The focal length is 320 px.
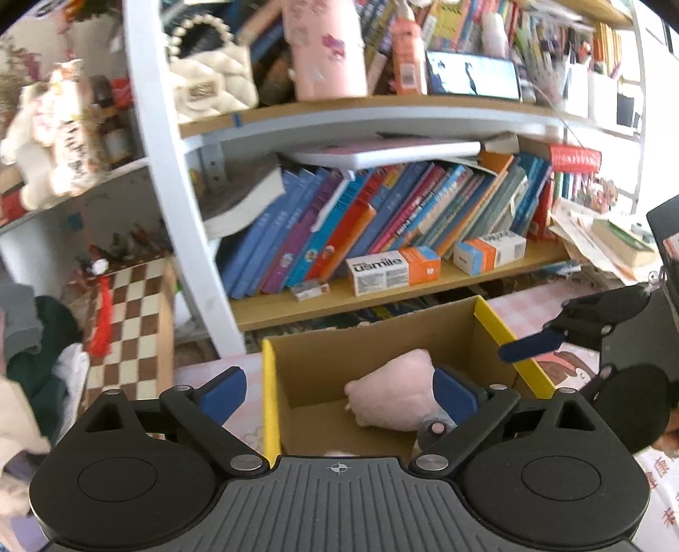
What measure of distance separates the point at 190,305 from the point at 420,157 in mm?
423

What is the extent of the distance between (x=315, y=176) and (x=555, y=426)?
1.466 feet

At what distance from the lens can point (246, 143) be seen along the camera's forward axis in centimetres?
56.0

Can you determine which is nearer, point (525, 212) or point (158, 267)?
point (158, 267)

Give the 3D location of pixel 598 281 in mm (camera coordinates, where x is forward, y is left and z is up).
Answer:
(483, -520, 23)

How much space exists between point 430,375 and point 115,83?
593 millimetres

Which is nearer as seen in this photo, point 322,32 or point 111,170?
point 322,32

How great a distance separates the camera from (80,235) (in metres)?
0.561

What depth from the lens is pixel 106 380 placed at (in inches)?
12.61

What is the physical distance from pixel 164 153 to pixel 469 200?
48.5cm

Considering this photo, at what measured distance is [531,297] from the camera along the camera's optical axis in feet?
1.659

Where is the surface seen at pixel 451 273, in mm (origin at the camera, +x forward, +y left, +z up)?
(524, -191, 33)

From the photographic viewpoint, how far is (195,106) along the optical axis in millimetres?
294

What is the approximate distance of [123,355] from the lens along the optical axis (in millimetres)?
340

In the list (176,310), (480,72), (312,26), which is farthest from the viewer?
(176,310)

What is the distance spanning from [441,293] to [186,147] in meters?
0.513

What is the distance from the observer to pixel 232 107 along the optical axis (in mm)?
309

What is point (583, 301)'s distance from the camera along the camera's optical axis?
0.189 m

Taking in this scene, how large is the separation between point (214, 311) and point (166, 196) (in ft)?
0.565

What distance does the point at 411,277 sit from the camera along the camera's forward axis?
49.8 cm

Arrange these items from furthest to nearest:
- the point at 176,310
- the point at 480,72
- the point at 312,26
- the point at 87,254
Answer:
the point at 87,254, the point at 176,310, the point at 480,72, the point at 312,26

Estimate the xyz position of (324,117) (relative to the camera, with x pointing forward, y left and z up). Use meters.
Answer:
(0.432, 0.025, 0.267)

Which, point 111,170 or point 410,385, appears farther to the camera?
point 111,170
